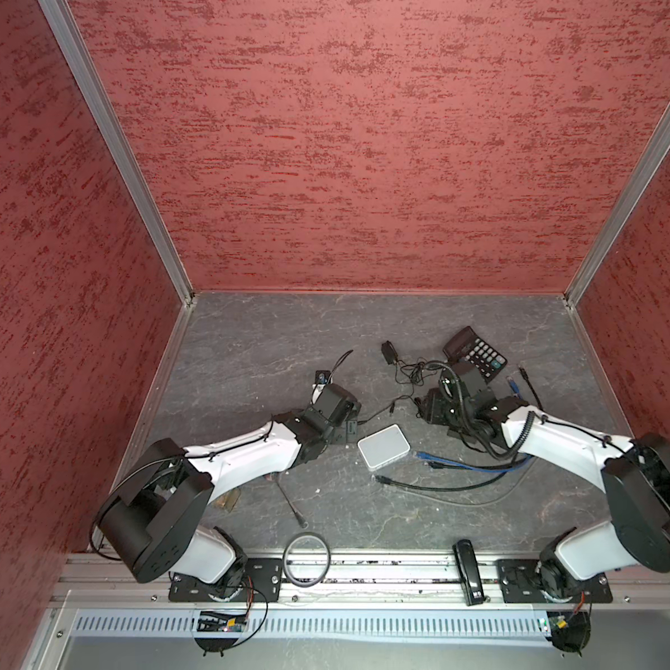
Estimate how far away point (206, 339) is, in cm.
112.5
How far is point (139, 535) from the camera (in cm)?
43.1
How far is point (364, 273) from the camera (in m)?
1.217
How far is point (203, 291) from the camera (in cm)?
126.4
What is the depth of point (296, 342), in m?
1.122
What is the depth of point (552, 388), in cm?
103.6
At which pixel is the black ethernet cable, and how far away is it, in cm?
(501, 475), 89.0 cm
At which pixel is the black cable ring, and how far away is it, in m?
(326, 545), 0.783 m
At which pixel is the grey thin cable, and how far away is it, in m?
(515, 488), 0.868 m
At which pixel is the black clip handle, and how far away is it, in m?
(464, 554), 0.749 m
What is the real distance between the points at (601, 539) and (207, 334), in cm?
100.4
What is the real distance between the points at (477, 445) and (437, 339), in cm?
32.1
